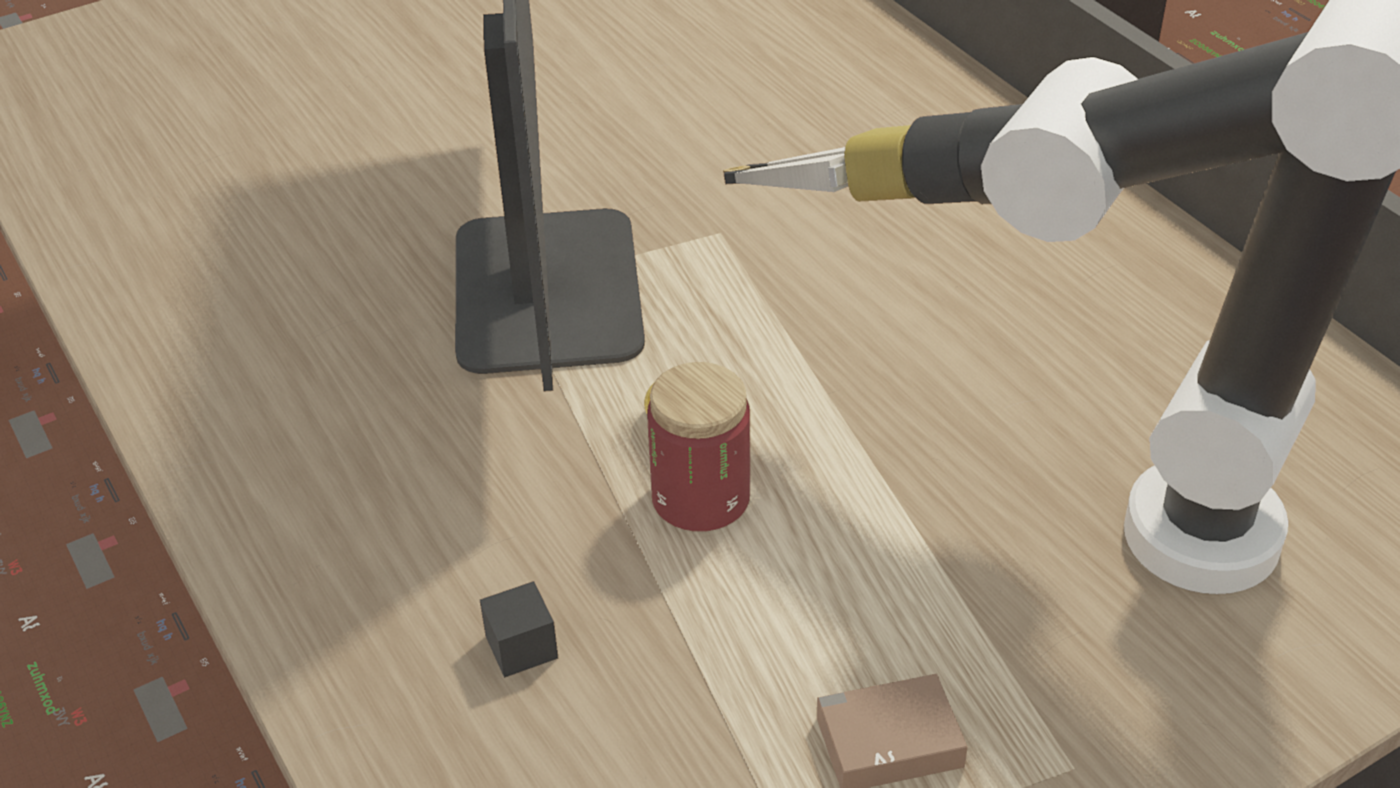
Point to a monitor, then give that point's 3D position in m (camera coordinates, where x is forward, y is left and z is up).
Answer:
(573, 245), at (1.629, 0.121, 0.142)

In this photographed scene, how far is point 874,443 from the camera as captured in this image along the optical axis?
56.81 inches

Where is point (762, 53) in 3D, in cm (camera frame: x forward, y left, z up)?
(189.1, -6.9, 37.7)

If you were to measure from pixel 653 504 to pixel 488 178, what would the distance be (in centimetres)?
49.6

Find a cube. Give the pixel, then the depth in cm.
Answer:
(519,629), 124.9 cm

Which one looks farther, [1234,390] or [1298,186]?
[1234,390]

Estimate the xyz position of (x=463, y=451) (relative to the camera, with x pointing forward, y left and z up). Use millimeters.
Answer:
(1446, 200, -49)

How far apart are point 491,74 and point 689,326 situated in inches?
11.84

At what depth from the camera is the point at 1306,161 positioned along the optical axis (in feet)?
3.447

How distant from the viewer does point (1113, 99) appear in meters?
1.150

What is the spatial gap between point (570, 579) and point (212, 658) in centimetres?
90.0

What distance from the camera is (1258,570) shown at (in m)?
1.304

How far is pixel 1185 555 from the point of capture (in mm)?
1299

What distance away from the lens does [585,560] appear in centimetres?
135.4

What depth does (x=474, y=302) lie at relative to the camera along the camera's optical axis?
5.152 feet

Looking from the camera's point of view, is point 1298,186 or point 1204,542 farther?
point 1204,542

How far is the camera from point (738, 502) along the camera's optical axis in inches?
53.56

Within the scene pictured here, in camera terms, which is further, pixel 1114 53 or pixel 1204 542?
pixel 1114 53

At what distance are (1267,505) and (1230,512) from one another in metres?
0.066
